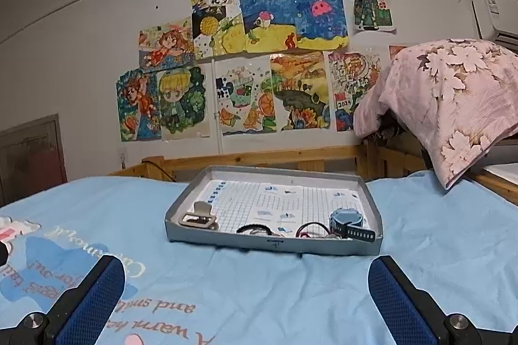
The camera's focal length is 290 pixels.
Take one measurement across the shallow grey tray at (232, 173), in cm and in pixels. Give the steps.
Actual size ~ 37.5 cm
Edges: (173, 202), (381, 218)
Size in the image = sqrt((381 - 173)**2 + (218 - 202)**2) = 209 px
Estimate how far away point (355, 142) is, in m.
1.31
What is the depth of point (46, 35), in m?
1.44
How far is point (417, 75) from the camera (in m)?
0.63
